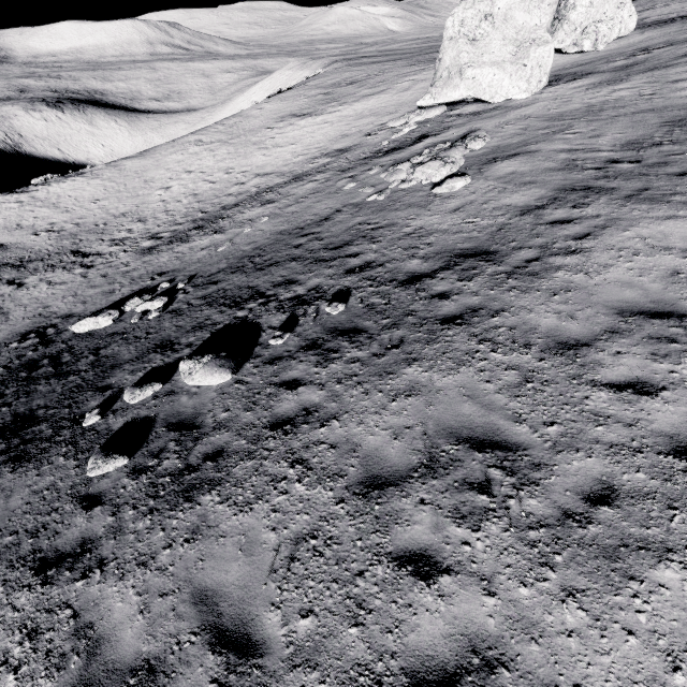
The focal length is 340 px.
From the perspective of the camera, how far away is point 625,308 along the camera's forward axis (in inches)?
252

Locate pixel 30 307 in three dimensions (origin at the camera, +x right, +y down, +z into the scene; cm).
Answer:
(-1724, -198, 1892)

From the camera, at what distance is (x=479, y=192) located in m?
11.8

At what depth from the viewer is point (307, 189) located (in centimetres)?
2066

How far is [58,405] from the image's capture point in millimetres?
9609

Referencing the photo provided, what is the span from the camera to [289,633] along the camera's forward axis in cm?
394

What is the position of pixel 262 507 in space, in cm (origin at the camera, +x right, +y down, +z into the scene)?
(-123, 249, 522)

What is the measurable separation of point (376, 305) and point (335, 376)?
2.61 m

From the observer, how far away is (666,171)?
9758mm

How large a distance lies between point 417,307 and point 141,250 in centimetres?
2124

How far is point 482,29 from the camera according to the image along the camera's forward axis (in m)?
20.2

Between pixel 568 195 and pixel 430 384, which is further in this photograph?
pixel 568 195

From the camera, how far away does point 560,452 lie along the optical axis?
4723 mm

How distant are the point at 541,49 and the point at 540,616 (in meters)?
26.1

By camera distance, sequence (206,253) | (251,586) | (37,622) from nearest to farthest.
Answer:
(251,586), (37,622), (206,253)

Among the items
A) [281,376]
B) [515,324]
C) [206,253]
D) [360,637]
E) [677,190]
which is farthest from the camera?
[206,253]

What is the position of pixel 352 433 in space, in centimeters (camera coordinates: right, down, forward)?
(16, 152, 584)

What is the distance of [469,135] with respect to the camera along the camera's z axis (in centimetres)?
1561

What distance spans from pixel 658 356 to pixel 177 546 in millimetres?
7975

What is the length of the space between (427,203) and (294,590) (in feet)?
40.0

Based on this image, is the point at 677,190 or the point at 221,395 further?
the point at 677,190

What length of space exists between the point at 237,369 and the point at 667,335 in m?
8.26

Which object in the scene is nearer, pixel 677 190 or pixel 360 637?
pixel 360 637
